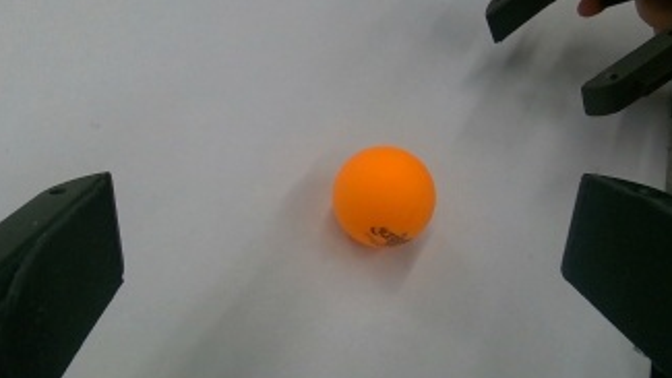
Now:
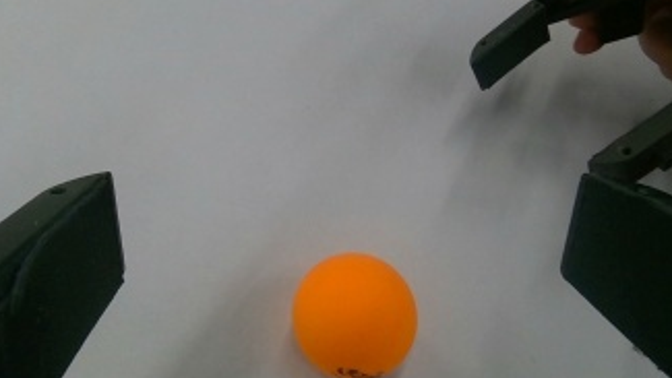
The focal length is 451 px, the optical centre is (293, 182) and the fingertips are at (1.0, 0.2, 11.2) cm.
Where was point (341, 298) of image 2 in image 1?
[375, 172]
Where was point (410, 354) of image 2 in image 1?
[430, 225]
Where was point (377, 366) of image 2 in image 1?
[403, 228]
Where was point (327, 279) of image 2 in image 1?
[364, 161]
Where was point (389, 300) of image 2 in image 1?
[414, 176]
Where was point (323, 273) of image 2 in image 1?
[360, 158]
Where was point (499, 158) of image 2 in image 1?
[509, 102]
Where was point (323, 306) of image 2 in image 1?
[360, 179]
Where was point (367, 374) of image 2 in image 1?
[394, 234]
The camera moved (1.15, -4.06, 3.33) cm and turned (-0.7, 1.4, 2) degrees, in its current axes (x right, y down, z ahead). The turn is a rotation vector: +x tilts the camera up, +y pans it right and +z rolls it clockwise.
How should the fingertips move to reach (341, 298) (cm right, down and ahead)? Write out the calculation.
In image 1: (375, 172)
Lens distortion: small
With the camera's turn undone = (375, 172) rotated by (0.7, -1.4, -2) degrees = (363, 164)
Shift in y = 164 - 298 = -134 px
Pixels from centre = 164 - 182 = -18 px
Depth = (focal length × move down - pixels from centre × move ahead) / shift = (451 × (-4.06) - (-18) × 3.33) / (-134) = (-1831.06 - (-59.94)) / (-134) = -1771.12 / (-134) = 13.2 cm
Right of the camera = (x - centre x) × depth / focal length = (341 - 293) × 13.2 / 451 = 1.4 cm
Down from the camera = (y - centre y) × depth / focal length = (298 - 182) × 13.2 / 451 = 3.4 cm
From the fingertips = (right, down, depth) - fingertips = (1.4, 3.4, 13.2) - (1.0, 0.2, 11.2) = (0.4, 3.2, 2.0) cm
Would closing now pinch that exact spot? no
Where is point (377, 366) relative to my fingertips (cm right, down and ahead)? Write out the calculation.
In image 1: (403, 228)
Lens distortion: small
With the camera's turn undone = (403, 228) rotated by (0.7, -1.4, -2) degrees = (393, 219)
Shift in y = 219 - 366 = -147 px
Pixels from centre = 219 - 182 = 37 px
Depth = (focal length × move down - pixels from centre × move ahead) / shift = (451 × (-4.06) - 37 × 3.33) / (-147) = (-1831.06 - 123.21) / (-147) = -1954.27 / (-147) = 13.3 cm
Right of the camera = (x - centre x) × depth / focal length = (377 - 293) × 13.3 / 451 = 2.5 cm
Down from the camera = (y - centre y) × depth / focal length = (366 - 182) × 13.3 / 451 = 5.4 cm
From the fingertips = (right, down, depth) - fingertips = (2.5, 5.4, 13.3) - (1.0, 0.2, 11.2) = (1.5, 5.2, 2.1) cm
Would closing now pinch that exact spot? no
